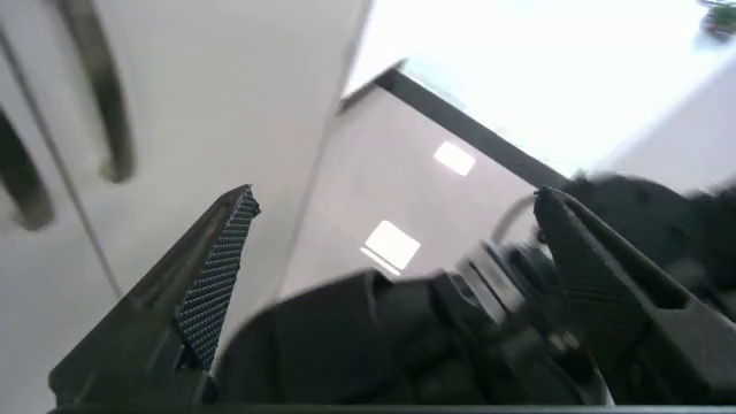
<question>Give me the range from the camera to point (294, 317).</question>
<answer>26.8 cm</answer>
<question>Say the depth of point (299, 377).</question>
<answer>24.0 cm</answer>
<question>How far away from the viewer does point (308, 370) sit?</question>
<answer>24.0 cm</answer>
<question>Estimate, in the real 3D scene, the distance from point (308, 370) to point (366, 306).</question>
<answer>5.5 cm</answer>
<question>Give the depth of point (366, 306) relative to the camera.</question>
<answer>25.8 cm</answer>
